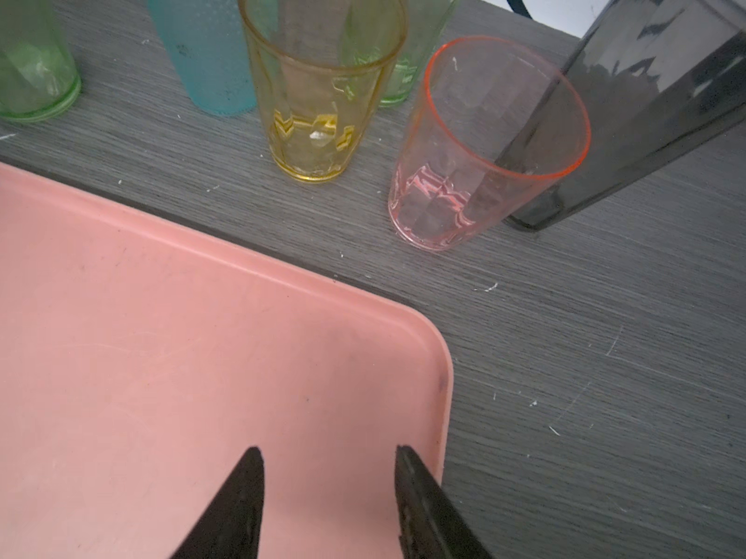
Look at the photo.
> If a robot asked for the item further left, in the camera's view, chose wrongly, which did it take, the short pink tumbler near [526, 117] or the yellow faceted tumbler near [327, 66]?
the short pink tumbler
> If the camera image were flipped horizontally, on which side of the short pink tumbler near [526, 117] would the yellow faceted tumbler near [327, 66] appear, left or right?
right
